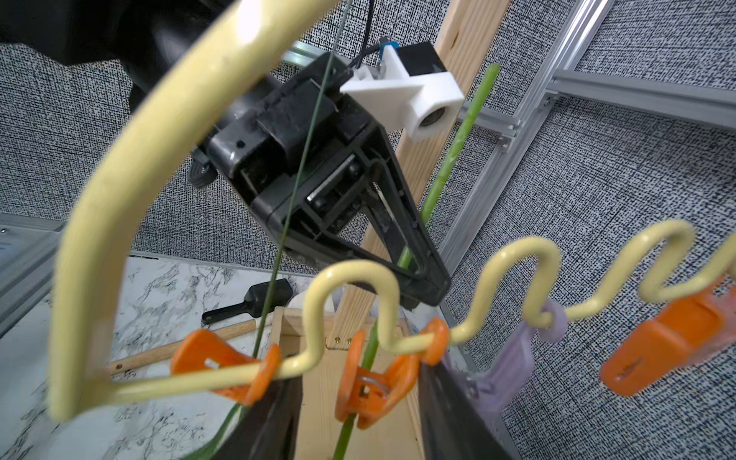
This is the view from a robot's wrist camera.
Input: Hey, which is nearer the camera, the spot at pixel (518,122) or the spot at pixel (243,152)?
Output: Should be the spot at pixel (243,152).
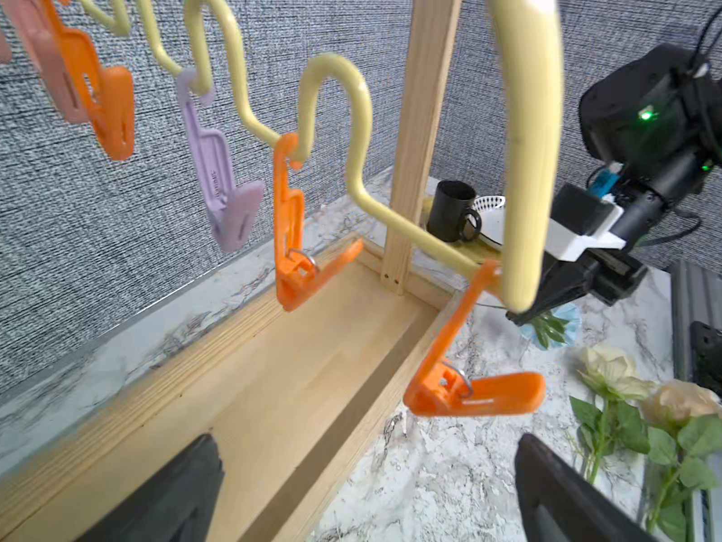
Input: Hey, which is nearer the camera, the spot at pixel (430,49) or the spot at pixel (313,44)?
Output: Should be the spot at pixel (430,49).
